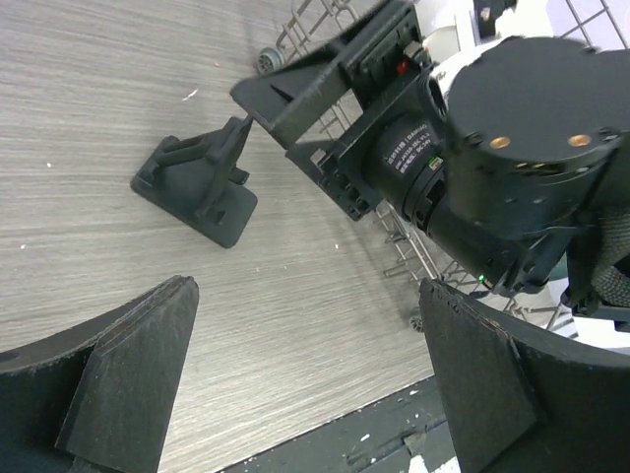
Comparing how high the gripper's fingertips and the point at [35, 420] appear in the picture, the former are higher.
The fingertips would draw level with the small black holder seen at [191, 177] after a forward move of 211 mm.
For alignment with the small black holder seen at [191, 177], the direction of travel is left.
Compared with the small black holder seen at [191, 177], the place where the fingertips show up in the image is lower.
